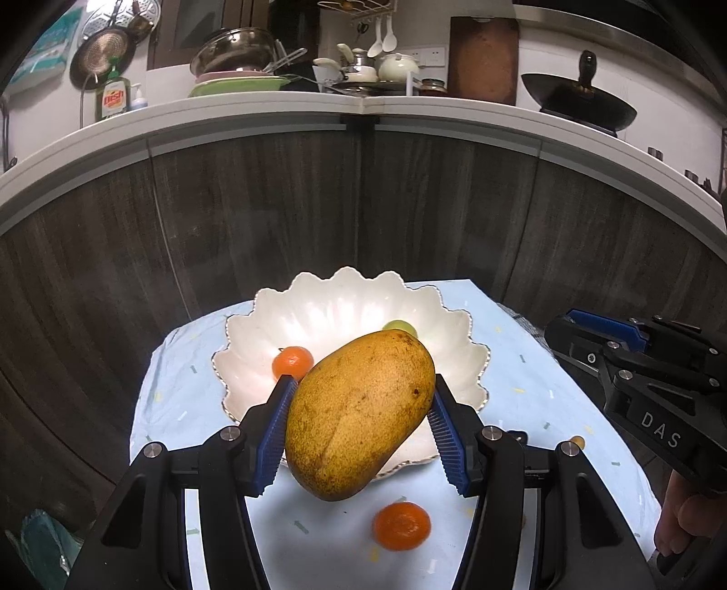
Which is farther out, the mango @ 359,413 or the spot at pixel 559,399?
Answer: spot at pixel 559,399
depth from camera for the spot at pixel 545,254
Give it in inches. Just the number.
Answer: 15.9
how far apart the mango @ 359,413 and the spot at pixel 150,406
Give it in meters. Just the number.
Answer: 0.310
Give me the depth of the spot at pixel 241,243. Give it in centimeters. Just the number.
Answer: 45.9
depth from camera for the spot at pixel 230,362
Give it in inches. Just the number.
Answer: 10.3
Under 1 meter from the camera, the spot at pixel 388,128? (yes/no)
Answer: Yes
